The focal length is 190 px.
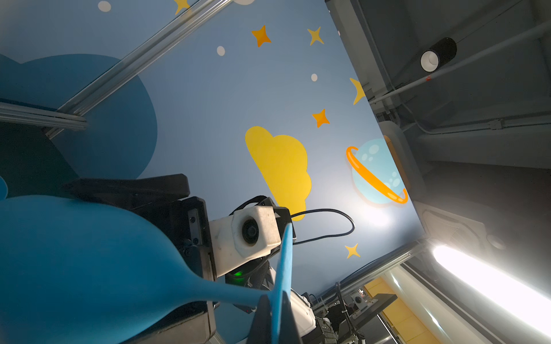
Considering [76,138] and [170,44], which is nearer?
[170,44]

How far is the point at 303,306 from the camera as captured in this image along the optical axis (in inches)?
16.95

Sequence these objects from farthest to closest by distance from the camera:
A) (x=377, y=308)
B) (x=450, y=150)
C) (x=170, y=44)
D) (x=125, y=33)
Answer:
1. (x=450, y=150)
2. (x=377, y=308)
3. (x=170, y=44)
4. (x=125, y=33)

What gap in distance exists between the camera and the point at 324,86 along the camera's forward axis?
2.092 feet

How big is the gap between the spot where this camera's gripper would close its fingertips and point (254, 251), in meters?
0.059

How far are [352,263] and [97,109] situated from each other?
1.044 meters

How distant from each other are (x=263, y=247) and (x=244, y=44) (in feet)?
2.147

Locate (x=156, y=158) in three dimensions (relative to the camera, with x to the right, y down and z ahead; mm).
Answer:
(-392, -105, 662)

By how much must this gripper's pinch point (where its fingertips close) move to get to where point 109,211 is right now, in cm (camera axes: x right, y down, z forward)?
(-9.6, -4.0, 2.2)

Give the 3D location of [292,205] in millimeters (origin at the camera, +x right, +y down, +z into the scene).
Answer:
(78, 53, 724)

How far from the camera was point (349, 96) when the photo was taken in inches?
25.59

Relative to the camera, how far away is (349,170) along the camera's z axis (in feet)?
2.318

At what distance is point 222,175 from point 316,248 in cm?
44.8

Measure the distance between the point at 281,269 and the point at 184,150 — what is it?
2.160 ft

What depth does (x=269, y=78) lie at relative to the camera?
62.5cm

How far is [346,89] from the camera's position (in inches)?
25.35

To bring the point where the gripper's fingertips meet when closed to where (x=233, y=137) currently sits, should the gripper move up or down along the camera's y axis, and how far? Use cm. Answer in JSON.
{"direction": "up", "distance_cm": 22.0}

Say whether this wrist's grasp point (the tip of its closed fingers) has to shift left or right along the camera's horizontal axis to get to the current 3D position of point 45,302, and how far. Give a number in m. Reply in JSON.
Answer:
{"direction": "left", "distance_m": 0.091}

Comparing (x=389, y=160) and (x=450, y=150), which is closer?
(x=389, y=160)

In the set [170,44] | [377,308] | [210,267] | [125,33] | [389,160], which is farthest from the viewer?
[389,160]

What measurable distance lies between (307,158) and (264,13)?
435mm

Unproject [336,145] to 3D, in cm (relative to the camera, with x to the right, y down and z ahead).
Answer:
(23.2, -14.9, 68.4)

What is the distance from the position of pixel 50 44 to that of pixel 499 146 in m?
2.908

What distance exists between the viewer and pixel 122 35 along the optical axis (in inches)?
19.68

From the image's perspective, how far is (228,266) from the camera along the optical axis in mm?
181

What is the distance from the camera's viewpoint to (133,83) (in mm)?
609

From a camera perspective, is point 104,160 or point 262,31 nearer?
point 262,31
